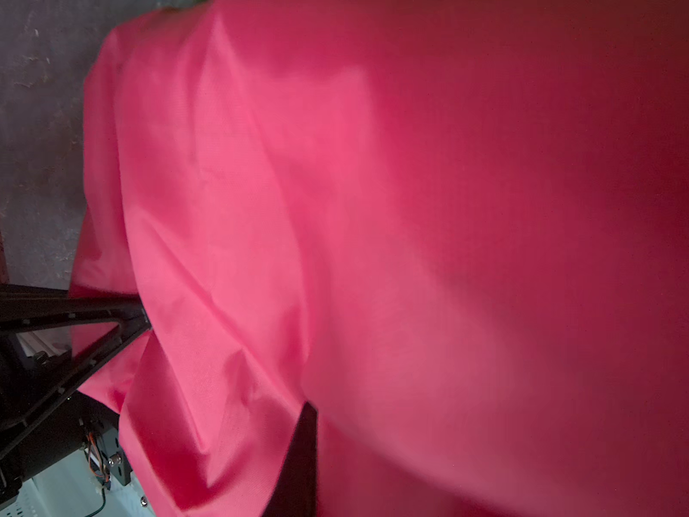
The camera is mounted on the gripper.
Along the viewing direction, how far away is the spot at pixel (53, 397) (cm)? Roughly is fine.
roughly 13 cm
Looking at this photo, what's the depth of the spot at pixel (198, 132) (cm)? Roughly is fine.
roughly 8 cm
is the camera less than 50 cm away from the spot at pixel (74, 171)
yes
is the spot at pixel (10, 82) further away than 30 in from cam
no
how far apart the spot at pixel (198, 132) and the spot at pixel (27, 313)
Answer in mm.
roughly 116 mm
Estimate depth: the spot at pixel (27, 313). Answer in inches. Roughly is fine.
roughly 5 in
